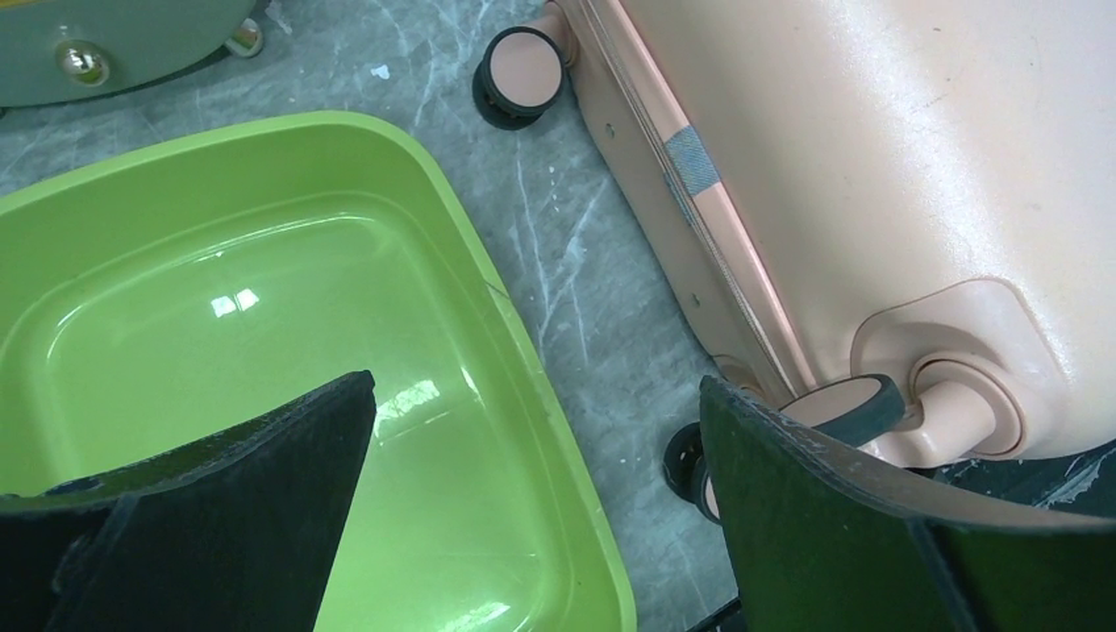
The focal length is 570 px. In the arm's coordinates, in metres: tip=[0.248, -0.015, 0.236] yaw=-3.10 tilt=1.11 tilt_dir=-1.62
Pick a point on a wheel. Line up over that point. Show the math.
Wheel: pixel (521, 73)
Spot straight below the gripper: (483, 418)
Gap right in the image ≈ 0.012 m
Gap up in the image ≈ 0.215 m
Image right, in the arm's axes = (cos(yaw), sin(yaw)) = (cos(-3.10), sin(-3.10)) = (-0.999, -0.042)
Image up, in the arm's axes = (-sin(yaw), cos(yaw)) = (0.042, -0.999)
Move = gap right * image right + gap up * image up = 0.012 * (-0.999, -0.042) + 0.215 * (0.042, -0.999) = (-0.003, -0.215) m
Target = tip + move = (0.248, -0.015) + (-0.003, -0.215) = (0.245, -0.230) m
Length of the move = sqrt((-0.003)^2 + (-0.215)^2) = 0.215 m
Lined up before moving (within 0.02 m)? 0.215 >= 0.02, so no
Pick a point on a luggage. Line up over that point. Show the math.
Luggage: pixel (858, 150)
Spot straight below the gripper: (483, 418)
Gap right in the image ≈ 0.127 m
Gap up in the image ≈ 0.097 m
Image right, in the arm's axes = (cos(yaw), sin(yaw)) = (cos(-3.10), sin(-3.10)) = (-0.999, -0.042)
Image up, in the arm's axes = (-sin(yaw), cos(yaw)) = (0.042, -0.999)
Move = gap right * image right + gap up * image up = 0.127 * (-0.999, -0.042) + 0.097 * (0.042, -0.999) = (-0.123, -0.102) m
Target = tip + move = (0.248, -0.015) + (-0.123, -0.102) = (0.125, -0.117) m
Length of the move = sqrt((-0.123)^2 + (-0.102)^2) = 0.160 m
Lined up before moving (within 0.02 m)? 0.160 >= 0.02, so no
